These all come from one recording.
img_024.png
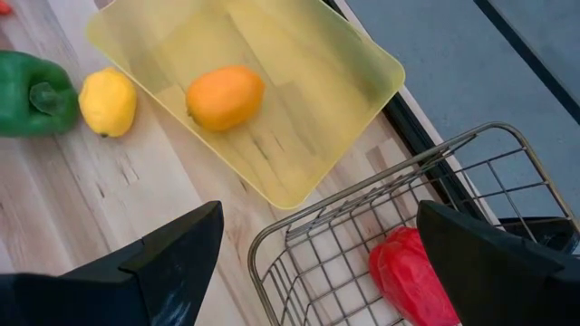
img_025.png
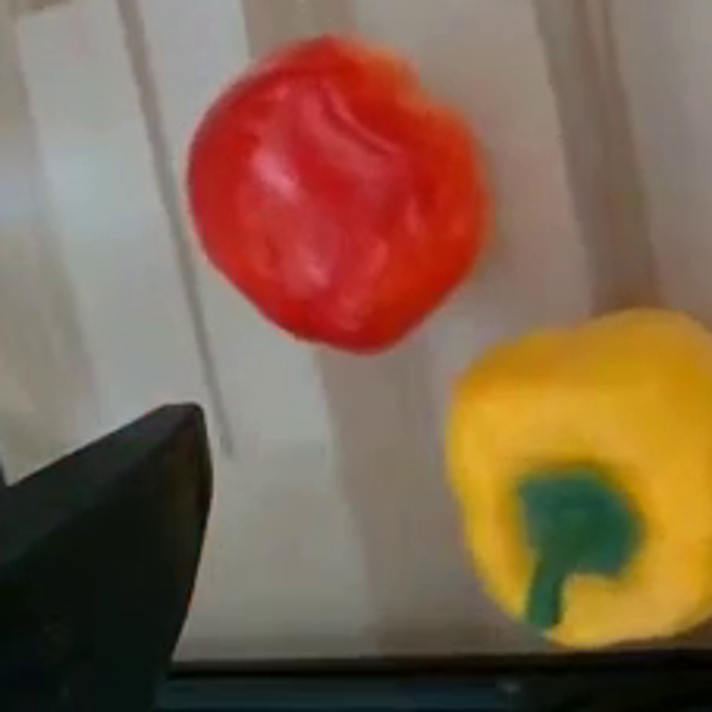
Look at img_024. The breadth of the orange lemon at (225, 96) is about 5.8 centimeters.
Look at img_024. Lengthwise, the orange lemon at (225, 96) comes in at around 8.1 centimeters.
